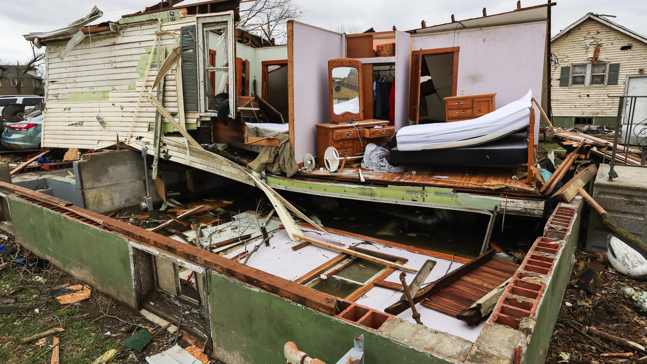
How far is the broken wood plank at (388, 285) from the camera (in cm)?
386.1
